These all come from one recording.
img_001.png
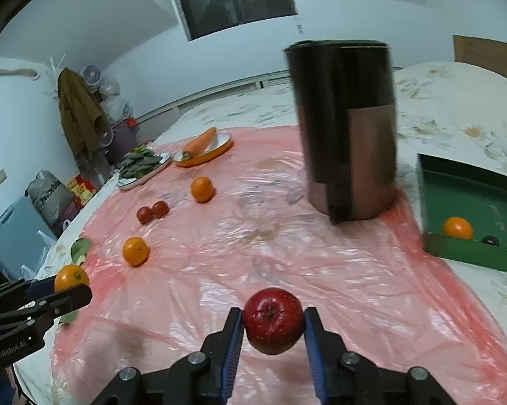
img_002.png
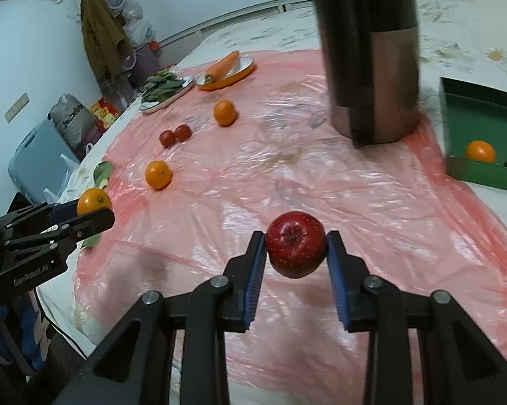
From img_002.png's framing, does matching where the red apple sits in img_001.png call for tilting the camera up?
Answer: yes
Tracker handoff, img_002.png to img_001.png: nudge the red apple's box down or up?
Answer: down
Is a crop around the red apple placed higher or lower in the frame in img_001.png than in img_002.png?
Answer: lower
